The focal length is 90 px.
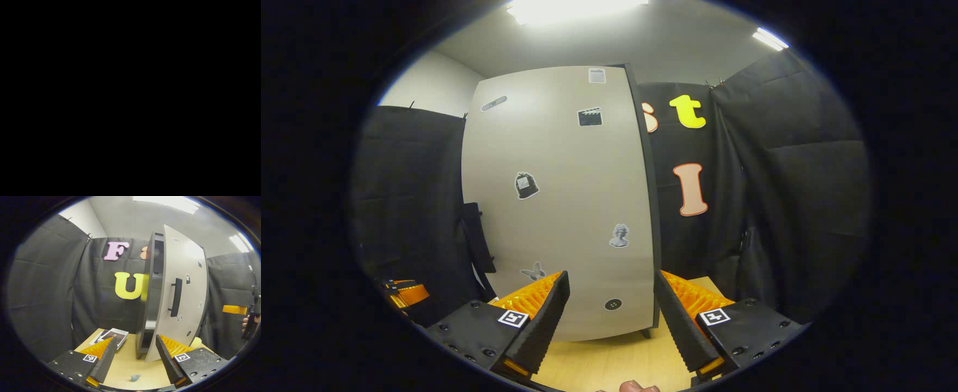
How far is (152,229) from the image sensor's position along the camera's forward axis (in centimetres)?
130.2

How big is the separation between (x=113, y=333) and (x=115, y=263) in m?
0.89

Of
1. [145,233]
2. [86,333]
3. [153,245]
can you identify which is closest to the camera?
[153,245]

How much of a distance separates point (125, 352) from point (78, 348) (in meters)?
0.39

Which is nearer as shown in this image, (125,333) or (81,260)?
(125,333)

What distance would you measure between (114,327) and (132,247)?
117.9 cm

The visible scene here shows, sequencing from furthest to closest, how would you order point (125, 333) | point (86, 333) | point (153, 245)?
point (86, 333) → point (125, 333) → point (153, 245)

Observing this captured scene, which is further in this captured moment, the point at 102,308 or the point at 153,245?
the point at 102,308

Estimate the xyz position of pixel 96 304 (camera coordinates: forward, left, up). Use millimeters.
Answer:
(960, 395, -134)

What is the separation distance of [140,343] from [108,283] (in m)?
0.79

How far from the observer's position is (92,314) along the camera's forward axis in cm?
95.8

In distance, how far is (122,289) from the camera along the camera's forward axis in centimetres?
95.3

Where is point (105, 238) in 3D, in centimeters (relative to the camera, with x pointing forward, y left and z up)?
(104.4, 39.6, 97.9)

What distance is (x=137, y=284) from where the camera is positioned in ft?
3.08

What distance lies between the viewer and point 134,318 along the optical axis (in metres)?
0.95

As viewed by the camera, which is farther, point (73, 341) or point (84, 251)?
point (84, 251)

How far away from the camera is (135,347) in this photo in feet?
2.07

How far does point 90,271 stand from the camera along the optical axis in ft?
3.21

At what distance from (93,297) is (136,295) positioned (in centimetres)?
50.4

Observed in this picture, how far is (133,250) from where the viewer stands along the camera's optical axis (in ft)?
3.39

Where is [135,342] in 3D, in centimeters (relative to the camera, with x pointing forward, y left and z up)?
(71.9, -4.5, -52.9)

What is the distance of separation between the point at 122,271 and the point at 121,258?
21.0 cm

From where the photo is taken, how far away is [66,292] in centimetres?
79.4
